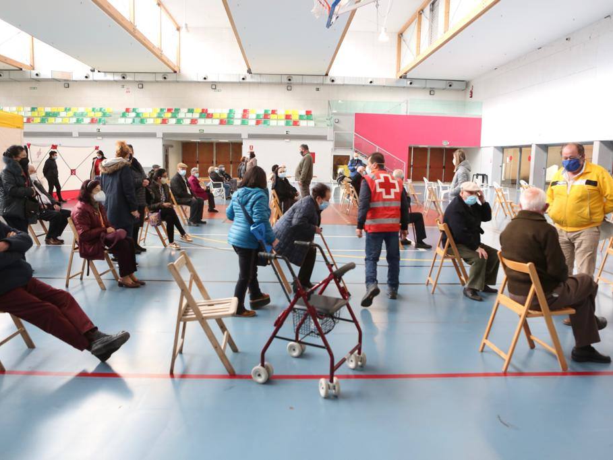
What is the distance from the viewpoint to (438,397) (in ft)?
9.25

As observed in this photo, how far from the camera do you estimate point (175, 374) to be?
10.0 feet

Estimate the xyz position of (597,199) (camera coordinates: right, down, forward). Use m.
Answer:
(2.79, -0.29, 4.04)

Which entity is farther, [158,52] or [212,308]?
[158,52]

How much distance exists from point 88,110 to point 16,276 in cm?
2482

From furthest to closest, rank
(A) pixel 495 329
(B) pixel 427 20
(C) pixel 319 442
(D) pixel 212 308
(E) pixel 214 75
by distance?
(E) pixel 214 75 → (B) pixel 427 20 → (A) pixel 495 329 → (D) pixel 212 308 → (C) pixel 319 442

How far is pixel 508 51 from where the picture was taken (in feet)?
64.1

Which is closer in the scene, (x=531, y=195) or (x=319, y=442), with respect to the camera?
(x=319, y=442)

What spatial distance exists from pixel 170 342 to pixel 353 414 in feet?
5.91

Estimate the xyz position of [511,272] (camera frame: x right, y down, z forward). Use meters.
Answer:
(1.62, 0.33, 3.31)

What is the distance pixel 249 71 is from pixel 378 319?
22958 millimetres

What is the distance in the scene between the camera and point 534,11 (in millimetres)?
14497

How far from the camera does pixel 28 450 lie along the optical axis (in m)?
2.23

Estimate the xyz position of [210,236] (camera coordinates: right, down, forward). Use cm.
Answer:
(-196, 13, 851)

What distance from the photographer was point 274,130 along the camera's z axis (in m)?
22.8

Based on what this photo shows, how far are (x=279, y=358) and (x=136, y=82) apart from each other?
25.7 meters

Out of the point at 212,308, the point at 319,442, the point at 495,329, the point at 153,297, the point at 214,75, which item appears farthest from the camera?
the point at 214,75

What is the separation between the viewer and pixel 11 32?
876 inches

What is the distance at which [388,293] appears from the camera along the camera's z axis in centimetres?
499

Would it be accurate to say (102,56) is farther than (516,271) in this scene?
Yes

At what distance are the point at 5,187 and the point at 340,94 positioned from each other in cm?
2207

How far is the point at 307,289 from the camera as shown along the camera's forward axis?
4797mm

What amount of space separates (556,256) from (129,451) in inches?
121
